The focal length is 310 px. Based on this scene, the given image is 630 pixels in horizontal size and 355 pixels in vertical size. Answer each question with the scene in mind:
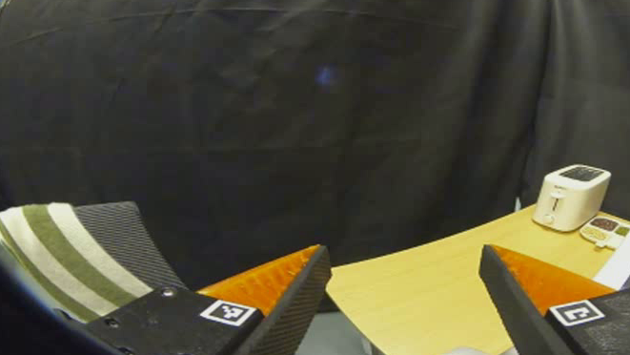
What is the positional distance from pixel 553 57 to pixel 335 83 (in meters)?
0.654

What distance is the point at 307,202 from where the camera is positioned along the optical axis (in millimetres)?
734

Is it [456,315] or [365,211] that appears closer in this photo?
[456,315]

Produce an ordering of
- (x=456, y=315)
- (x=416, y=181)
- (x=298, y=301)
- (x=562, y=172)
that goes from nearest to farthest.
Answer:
1. (x=298, y=301)
2. (x=456, y=315)
3. (x=562, y=172)
4. (x=416, y=181)

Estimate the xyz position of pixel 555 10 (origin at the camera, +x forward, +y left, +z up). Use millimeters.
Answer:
(549, -674, 557)

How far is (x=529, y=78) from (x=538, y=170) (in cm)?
32.8

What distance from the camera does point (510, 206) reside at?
0.867 metres

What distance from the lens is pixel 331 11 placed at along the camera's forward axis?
0.561 meters

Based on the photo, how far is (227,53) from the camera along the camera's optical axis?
0.573 meters

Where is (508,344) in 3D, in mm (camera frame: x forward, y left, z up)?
(290, -227, -272)

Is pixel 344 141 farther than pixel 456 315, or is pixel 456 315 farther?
pixel 344 141

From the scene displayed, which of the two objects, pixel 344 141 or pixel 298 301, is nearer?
pixel 298 301

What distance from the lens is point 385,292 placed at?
44.5 cm

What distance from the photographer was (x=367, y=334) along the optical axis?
369mm

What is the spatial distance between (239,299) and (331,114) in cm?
59.4

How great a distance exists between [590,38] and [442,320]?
2.835ft

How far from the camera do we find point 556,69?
2.006ft

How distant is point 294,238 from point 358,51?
1.745ft

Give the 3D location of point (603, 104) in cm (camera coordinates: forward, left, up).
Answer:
(49.9, -73.6, 19.6)

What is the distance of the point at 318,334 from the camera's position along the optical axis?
83.8 centimetres

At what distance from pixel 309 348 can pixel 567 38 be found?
1.287 meters

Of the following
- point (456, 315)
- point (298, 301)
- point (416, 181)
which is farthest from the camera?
point (416, 181)

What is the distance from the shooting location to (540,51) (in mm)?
622
